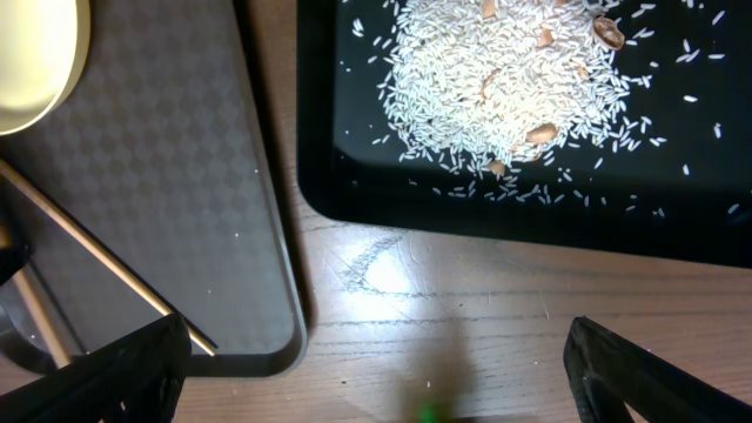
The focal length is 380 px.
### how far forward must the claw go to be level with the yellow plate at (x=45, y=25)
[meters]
About 0.196 meters along the axis.

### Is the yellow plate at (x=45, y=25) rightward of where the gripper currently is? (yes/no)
No

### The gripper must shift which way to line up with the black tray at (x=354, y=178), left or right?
Left, as far as I can tell.

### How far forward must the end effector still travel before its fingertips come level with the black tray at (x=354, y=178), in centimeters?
Looks like 16.4 centimeters.

